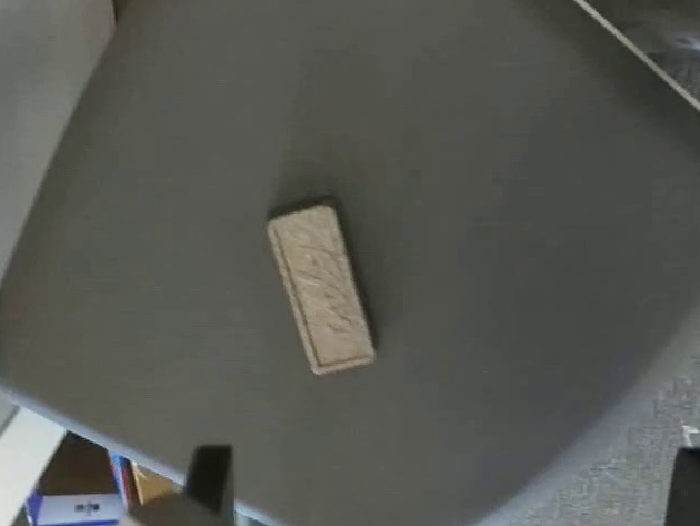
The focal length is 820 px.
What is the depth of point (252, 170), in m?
0.57
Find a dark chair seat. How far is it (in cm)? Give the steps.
Pixel: (475, 178)
Opposite edges: (84, 90), (670, 370)
Size in the image = √((670 - 84)² + (370 - 90)²) = 649 px
Real size ≈ 46.7 cm
Distance = focal length × real size / size in the image = 820 × 46.7 / 649 = 59.0 cm
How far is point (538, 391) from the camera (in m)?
0.62
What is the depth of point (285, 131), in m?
0.56
